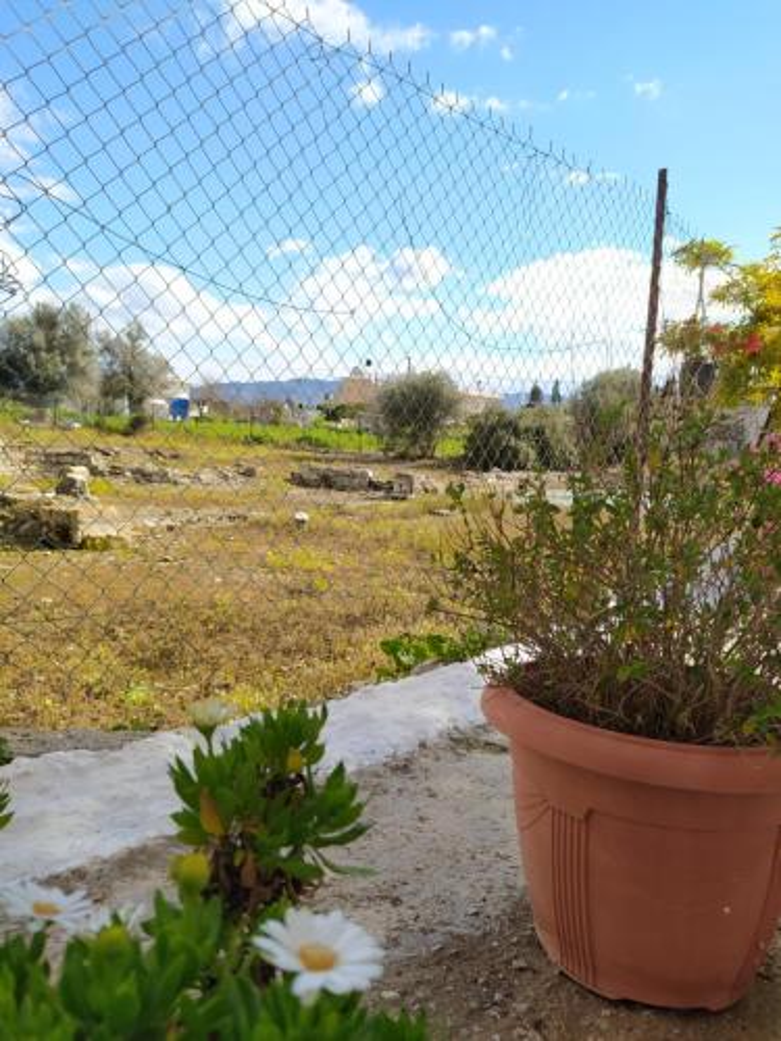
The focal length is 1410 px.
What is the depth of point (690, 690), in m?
0.94
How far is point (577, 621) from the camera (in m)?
0.97
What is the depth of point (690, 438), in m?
0.98
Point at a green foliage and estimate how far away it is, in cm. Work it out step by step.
Position in the image: (271, 821)
Edge pixels: (236, 915), (296, 706)
Span in pixels = √((296 - 236)² + (915 - 706)²) = 217 px
Physical span ≈ 11.7 cm
Depth = focal length · physical span / span in pixels = 1410 · 11.7 / 217 = 76.0 cm
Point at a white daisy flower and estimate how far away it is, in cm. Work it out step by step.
Position in the image: (321, 952)
Edge pixels: (259, 933), (382, 969)
Span in pixels = √((382 - 259)² + (969 - 933)²) = 128 px
Physical span ≈ 6.1 cm
Depth = focal length · physical span / span in pixels = 1410 · 6.1 / 128 = 67.2 cm
